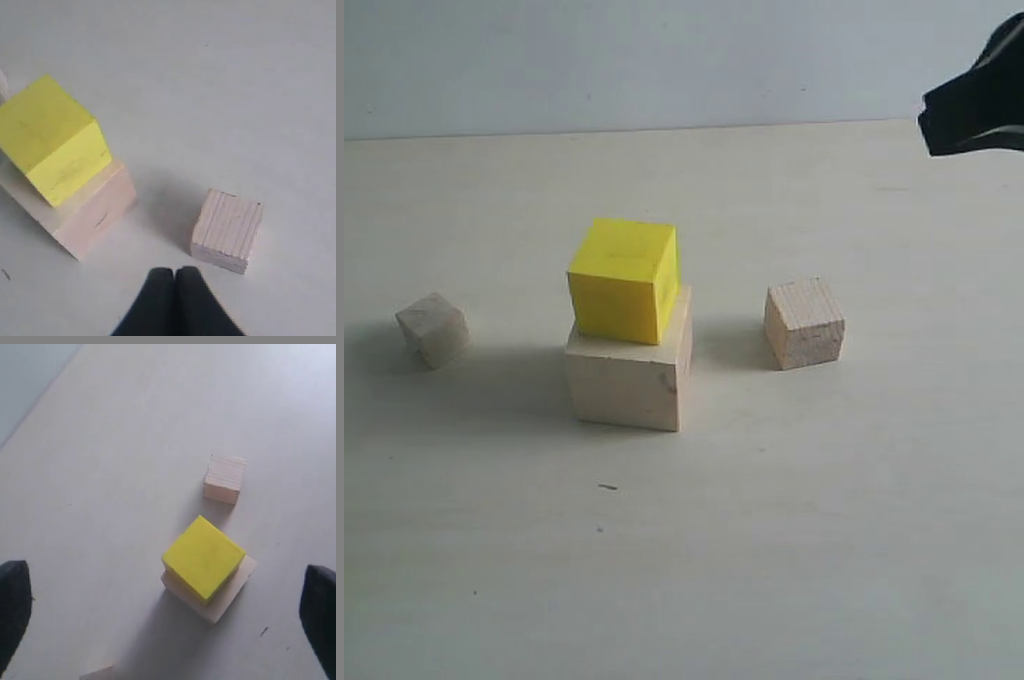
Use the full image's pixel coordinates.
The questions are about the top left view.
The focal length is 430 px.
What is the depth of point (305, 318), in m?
0.360
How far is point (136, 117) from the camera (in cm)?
46.3
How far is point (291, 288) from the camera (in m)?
0.371
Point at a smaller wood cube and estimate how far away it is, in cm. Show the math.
Location: (227, 230)
Opposite edges: (197, 222), (255, 239)
Size in pixels = √((255 - 197)² + (239 - 222)²) = 60 px
Physical size ≈ 4.8 cm
Distance from the camera = focal length × physical size / size in pixels = 430 × 4.8 / 60 = 34.4 cm
